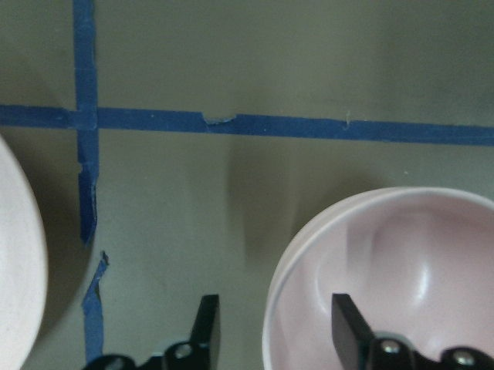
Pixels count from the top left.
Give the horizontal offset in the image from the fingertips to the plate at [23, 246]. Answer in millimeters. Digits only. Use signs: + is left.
114

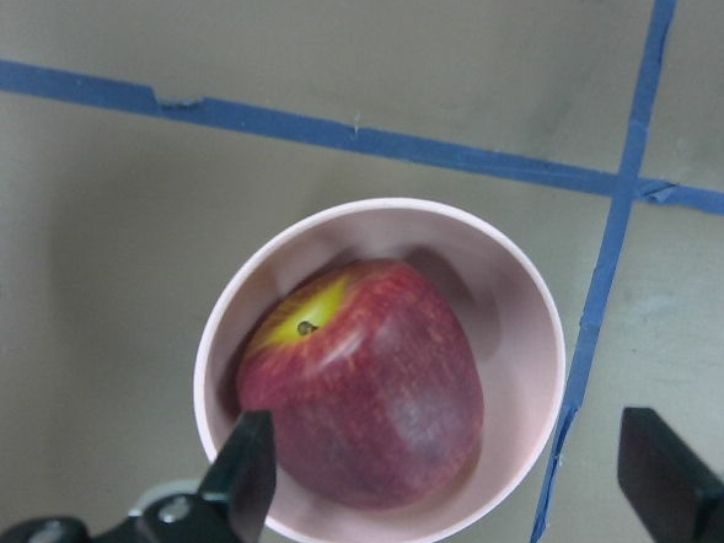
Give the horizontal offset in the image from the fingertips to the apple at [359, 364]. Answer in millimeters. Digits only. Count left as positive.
25

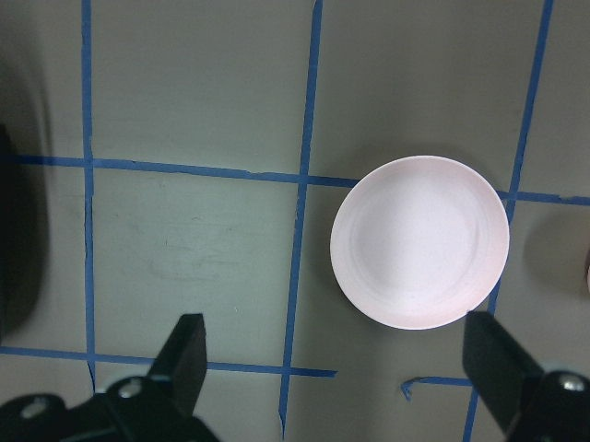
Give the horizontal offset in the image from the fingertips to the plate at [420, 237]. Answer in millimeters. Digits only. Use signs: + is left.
-116

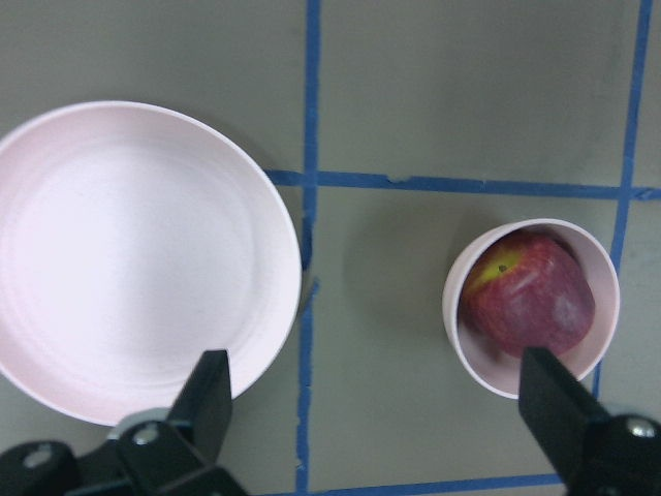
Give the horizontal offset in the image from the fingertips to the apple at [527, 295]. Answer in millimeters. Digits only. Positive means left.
-106

